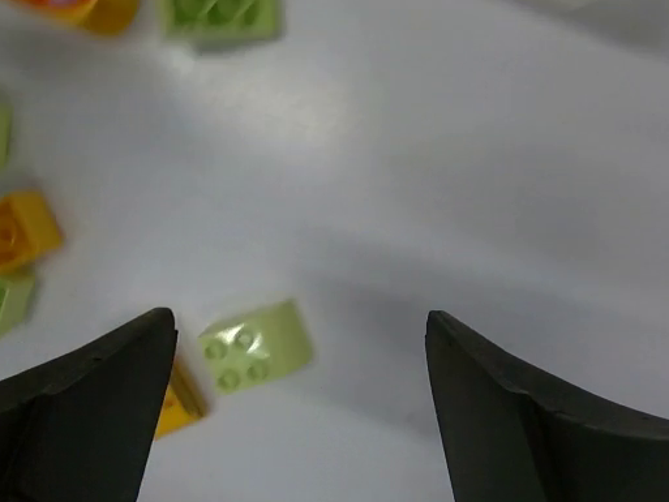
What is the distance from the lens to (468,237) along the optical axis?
24.7 centimetres

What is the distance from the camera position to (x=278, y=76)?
0.244m

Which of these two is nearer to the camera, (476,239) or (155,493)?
(476,239)

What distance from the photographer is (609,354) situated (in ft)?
0.814

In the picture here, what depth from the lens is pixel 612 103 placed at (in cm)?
22.9

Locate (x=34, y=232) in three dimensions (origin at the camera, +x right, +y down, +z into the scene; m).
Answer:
(-0.154, -0.009, 0.256)

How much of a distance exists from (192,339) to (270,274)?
58 mm

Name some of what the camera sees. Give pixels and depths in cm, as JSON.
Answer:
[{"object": "green brick", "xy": [256, 344], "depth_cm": 25.1}]

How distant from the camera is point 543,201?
0.787 ft

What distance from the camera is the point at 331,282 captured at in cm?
25.8

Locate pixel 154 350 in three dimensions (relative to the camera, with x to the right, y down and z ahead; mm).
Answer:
(-47, 26, 132)

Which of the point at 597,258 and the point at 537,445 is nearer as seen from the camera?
the point at 537,445

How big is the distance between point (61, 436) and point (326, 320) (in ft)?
0.598

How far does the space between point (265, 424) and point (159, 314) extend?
15.9 cm

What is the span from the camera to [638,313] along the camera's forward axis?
24.3 cm

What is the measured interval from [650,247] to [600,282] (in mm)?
26

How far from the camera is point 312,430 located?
27.3 centimetres
